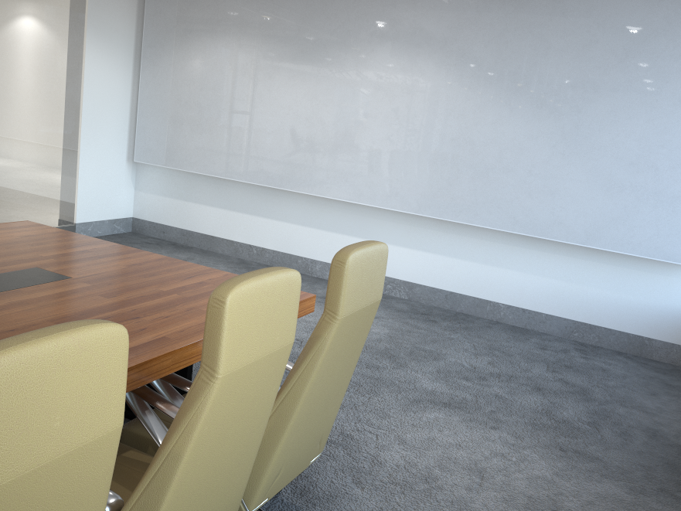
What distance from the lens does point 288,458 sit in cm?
285

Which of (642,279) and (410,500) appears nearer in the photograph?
(410,500)

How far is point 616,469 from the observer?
167 inches

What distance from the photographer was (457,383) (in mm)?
5320

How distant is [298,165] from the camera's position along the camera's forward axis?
777cm

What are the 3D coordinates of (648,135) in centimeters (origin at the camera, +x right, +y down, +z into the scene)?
(276, -108, 624)

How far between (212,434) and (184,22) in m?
7.16

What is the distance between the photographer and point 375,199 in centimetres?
743

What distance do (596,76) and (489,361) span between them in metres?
2.80

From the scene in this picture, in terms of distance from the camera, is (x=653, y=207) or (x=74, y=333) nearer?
(x=74, y=333)

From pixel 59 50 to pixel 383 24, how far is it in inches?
142

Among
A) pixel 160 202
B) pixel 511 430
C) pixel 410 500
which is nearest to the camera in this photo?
pixel 410 500

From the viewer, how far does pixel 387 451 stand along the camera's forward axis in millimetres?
4060

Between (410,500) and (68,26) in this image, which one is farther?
(68,26)

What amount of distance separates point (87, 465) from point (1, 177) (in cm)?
662

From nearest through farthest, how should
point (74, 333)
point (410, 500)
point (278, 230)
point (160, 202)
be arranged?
point (74, 333) < point (410, 500) < point (278, 230) < point (160, 202)

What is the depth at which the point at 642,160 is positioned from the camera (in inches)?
248

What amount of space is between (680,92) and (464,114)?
192 centimetres

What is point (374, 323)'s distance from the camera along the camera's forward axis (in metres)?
6.56

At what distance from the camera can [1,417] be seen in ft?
4.00

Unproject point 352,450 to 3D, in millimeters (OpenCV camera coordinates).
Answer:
(71, 1138, 4009)

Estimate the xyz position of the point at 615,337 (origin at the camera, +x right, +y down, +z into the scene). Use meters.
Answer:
(2.68, 0.80, 6.77)

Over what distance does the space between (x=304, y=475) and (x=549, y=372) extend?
9.74ft
